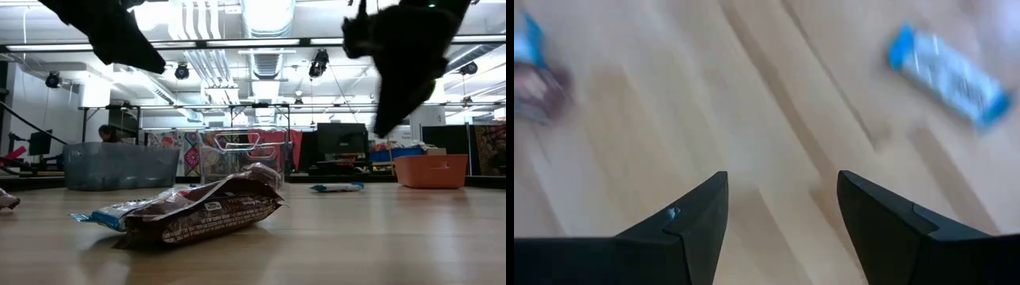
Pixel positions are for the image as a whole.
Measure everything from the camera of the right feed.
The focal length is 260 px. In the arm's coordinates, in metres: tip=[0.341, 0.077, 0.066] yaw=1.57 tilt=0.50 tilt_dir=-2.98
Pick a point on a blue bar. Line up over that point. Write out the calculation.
Blue bar: pixel (948, 75)
Spot straight below the gripper: (790, 181)
Gap right in the picture ≈ 0.112 m
Gap up in the picture ≈ 0.074 m
Picture right, in the arm's axes = (cos(yaw), sin(yaw)) = (cos(1.57), sin(1.57)) = (0.001, 1.000)
Picture up, in the arm's axes = (-sin(yaw), cos(yaw)) = (-1.000, 0.001)
Move = gap right * picture right + gap up * picture up = 0.112 * (0.001, 1.000) + 0.074 * (-1.000, 0.001) = (-0.074, 0.112) m
Goal = tip + move = (0.341, 0.077) + (-0.074, 0.112) = (0.267, 0.189) m
Distance to move = sqrt((-0.074)^2 + 0.112^2) = 0.134 m
Lined up already (within 0.02 m)? 0.134 >= 0.02, so no
